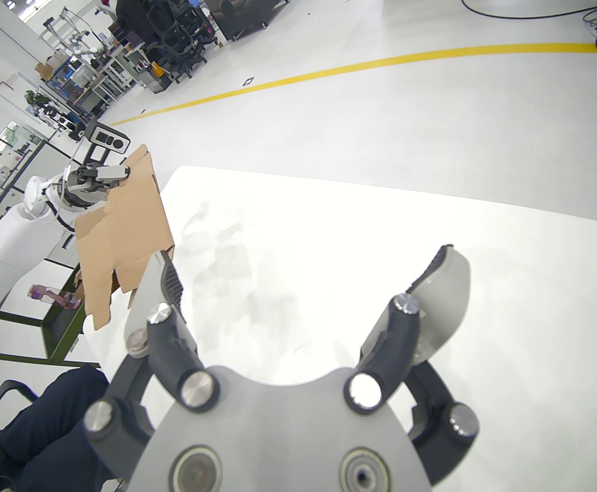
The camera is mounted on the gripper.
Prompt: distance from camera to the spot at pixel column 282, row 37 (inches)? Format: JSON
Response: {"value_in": 97.4}

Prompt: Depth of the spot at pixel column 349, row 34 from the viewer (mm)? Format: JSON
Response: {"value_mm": 1932}

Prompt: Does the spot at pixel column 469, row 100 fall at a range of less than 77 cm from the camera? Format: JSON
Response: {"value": false}

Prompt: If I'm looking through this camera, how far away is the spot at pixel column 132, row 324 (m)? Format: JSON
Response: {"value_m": 0.081}

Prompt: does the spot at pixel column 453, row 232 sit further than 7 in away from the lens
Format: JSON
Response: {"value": true}

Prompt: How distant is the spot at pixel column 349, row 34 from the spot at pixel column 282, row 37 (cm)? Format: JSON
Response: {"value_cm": 94.6}

